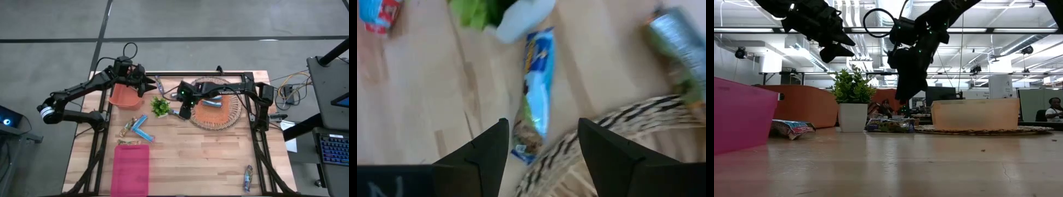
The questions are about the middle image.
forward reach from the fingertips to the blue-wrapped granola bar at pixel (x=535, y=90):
0.05 m
